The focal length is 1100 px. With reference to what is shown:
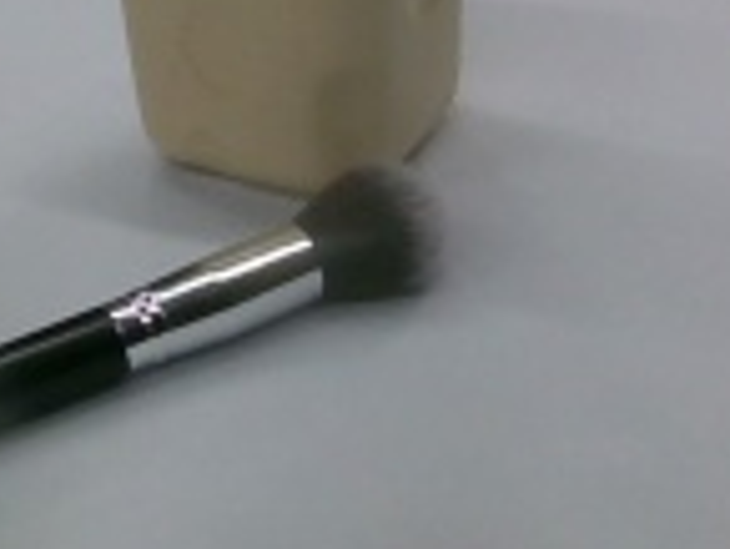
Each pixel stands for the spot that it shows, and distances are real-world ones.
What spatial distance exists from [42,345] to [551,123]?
0.177m

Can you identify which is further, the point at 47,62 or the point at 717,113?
the point at 47,62

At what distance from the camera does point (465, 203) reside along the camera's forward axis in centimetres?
30.6

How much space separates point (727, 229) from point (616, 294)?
1.67 inches

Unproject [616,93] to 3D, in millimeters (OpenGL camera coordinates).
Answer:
(80, 59, -357)

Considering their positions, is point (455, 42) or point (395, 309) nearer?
point (395, 309)

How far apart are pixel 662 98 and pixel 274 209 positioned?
13.4 centimetres

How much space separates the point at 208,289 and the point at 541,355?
0.252ft

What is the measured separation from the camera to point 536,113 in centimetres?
34.8

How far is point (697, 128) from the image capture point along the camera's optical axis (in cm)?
33.7

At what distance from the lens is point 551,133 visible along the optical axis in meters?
0.338

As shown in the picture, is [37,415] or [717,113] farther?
[717,113]

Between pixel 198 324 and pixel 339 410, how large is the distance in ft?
0.136

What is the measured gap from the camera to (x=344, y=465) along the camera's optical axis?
228 mm

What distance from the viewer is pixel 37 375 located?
234 mm

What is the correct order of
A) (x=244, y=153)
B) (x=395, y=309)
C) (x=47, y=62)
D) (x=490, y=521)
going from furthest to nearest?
(x=47, y=62) > (x=244, y=153) > (x=395, y=309) > (x=490, y=521)

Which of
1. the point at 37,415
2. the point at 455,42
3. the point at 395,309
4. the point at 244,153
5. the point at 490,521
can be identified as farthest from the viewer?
the point at 455,42

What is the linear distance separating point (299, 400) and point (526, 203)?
9.7 centimetres

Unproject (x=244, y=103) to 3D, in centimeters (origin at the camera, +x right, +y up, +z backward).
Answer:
(-3.3, 4.6, -29.2)

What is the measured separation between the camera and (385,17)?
0.278 metres

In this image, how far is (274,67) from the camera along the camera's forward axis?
0.919 ft

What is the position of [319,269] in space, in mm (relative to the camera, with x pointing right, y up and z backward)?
(-11, 2, -262)

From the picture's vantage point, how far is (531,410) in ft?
0.787
